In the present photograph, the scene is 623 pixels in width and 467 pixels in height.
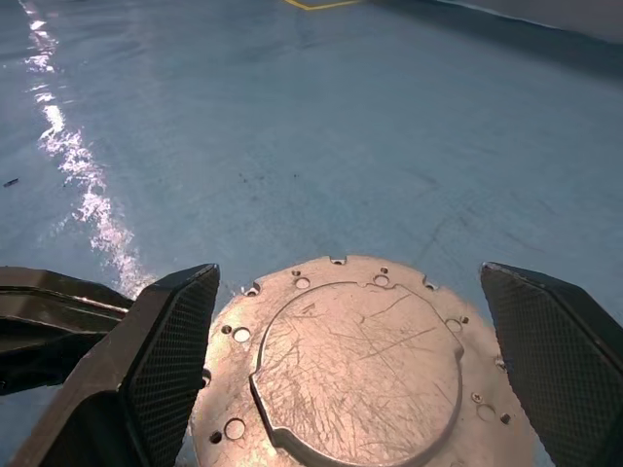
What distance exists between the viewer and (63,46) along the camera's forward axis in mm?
485

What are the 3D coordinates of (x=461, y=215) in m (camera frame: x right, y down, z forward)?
(0.094, -0.012, 0.235)

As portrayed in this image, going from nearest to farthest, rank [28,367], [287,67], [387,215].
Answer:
[28,367], [387,215], [287,67]

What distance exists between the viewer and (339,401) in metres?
0.099

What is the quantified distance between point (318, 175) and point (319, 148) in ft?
0.119

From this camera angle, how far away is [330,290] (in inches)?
4.81

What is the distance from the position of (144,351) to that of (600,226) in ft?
0.852

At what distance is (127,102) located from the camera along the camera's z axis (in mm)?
358

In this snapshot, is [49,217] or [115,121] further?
[115,121]

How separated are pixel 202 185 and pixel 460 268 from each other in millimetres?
170

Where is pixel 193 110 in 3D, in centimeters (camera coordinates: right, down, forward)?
(-10.3, -11.2, 34.2)

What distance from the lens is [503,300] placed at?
0.092 metres

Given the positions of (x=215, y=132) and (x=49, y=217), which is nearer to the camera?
(x=49, y=217)

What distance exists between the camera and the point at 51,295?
10.3cm

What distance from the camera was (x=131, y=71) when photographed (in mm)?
415

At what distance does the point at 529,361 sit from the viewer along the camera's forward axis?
81 mm

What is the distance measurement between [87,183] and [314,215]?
6.32 inches
